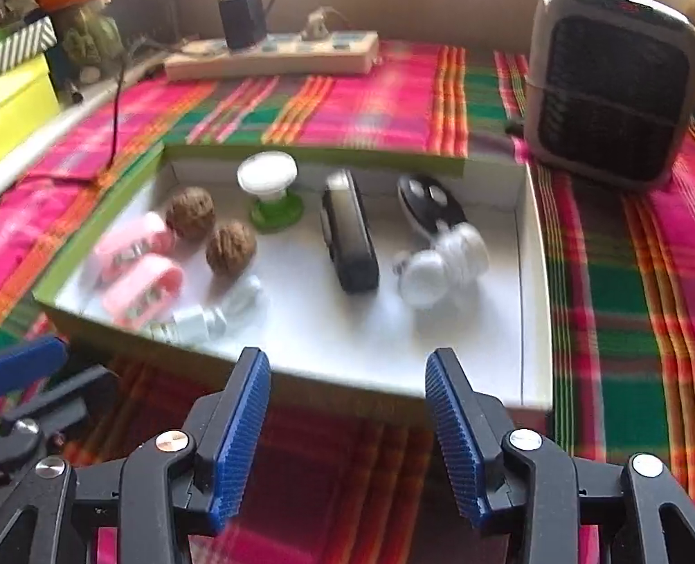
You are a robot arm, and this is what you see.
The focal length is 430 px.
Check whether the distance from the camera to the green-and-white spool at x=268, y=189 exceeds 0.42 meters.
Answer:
no
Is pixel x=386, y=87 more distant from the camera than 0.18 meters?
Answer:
yes
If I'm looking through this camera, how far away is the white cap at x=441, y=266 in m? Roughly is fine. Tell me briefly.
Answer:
The white cap at x=441, y=266 appears at a camera distance of 0.19 meters.
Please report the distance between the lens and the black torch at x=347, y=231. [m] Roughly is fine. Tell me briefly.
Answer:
From the lens, the black torch at x=347, y=231 is about 0.20 meters away.
